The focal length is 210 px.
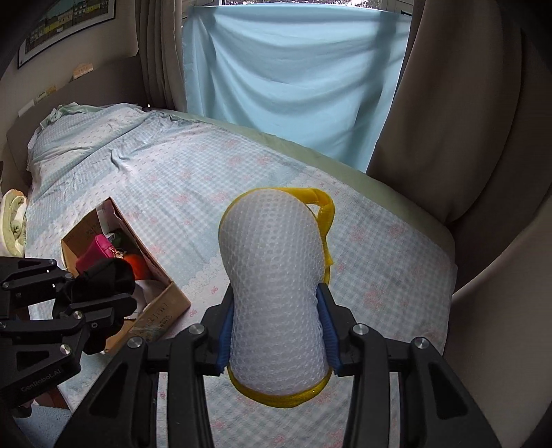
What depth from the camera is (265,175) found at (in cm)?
59.0

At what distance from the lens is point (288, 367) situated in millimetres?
67

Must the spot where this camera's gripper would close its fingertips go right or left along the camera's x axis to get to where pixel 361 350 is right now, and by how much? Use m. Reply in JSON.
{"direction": "right", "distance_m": 0.031}

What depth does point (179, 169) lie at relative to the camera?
1.986ft

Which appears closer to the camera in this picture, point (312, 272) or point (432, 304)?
point (312, 272)

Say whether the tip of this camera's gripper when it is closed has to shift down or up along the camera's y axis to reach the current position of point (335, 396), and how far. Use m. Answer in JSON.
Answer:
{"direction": "down", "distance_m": 0.228}

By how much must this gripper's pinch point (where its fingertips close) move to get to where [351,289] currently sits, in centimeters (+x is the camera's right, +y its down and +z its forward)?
(14.9, 7.0, 26.1)

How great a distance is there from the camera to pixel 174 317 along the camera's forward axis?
32.8 cm

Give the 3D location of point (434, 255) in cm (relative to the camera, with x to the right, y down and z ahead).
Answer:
(41.4, 5.3, 43.9)

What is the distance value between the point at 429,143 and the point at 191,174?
70.6cm

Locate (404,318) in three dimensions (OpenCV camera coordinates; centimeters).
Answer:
(25.9, 16.8, 34.7)

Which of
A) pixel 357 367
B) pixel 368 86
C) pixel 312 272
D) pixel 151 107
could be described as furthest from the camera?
pixel 151 107

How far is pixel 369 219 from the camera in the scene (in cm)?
50.6

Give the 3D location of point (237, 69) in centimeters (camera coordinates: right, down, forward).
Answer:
(-20.1, -86.8, 83.8)

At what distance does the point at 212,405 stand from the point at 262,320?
12.08 inches

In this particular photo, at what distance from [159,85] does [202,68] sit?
29.9 cm

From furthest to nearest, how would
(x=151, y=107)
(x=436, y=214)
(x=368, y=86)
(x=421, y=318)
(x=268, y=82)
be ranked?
1. (x=151, y=107)
2. (x=268, y=82)
3. (x=368, y=86)
4. (x=436, y=214)
5. (x=421, y=318)

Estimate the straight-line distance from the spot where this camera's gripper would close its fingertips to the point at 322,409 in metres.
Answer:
0.282

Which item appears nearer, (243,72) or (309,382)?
(309,382)

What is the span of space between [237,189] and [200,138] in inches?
14.38

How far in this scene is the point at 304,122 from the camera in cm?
87.1

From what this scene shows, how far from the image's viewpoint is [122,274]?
115 mm

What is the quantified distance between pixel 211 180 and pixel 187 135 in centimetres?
35.3

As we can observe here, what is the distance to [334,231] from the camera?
477 mm

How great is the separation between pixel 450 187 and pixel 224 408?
2.462 feet

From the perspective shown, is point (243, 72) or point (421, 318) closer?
point (421, 318)

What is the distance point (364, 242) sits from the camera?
1.511ft
